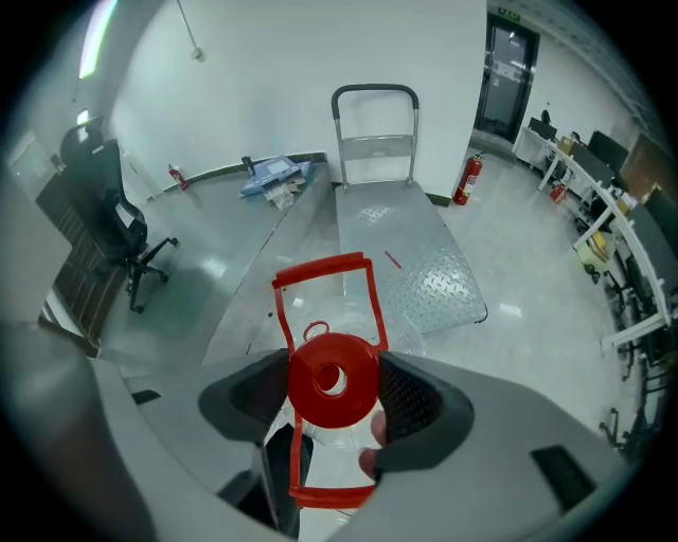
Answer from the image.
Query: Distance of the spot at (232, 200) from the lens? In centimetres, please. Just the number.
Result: 111.7
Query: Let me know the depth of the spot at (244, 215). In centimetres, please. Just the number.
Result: 96.0
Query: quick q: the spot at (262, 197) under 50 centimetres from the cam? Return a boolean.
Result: False
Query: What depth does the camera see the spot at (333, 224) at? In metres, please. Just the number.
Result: 1.191
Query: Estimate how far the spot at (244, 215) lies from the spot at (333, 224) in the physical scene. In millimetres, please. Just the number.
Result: 639
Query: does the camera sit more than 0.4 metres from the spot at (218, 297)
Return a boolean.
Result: True
